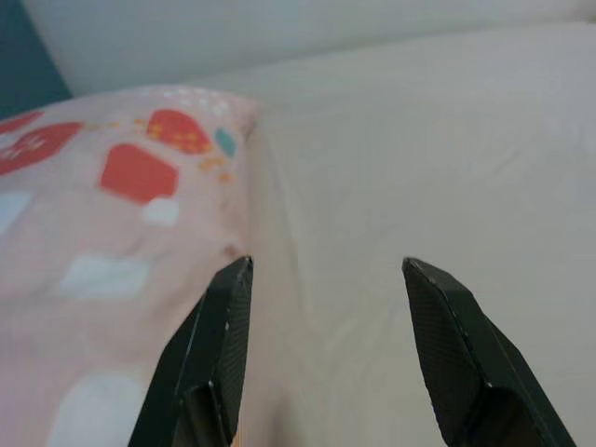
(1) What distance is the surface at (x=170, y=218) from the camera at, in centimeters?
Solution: 22.1 centimeters
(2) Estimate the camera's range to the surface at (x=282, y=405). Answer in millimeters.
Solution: 206 millimeters
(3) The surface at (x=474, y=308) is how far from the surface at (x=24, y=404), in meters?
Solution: 0.145 meters
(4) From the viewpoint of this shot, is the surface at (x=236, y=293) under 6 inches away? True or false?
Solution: true
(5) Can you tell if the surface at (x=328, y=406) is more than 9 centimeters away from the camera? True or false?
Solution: true
